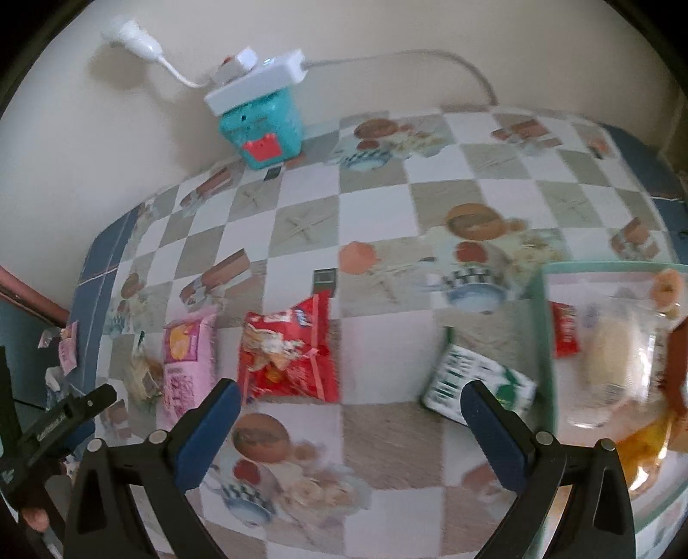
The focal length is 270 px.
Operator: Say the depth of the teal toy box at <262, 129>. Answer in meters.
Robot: around 0.229 m
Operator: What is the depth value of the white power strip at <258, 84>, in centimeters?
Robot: around 18.5 cm
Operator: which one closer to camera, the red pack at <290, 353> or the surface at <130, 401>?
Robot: the red pack at <290, 353>
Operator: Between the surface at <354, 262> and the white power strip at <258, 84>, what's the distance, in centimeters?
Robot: around 21.0 cm
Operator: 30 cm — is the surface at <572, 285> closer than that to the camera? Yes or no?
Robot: yes
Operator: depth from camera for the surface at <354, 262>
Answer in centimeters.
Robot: around 20.6 cm
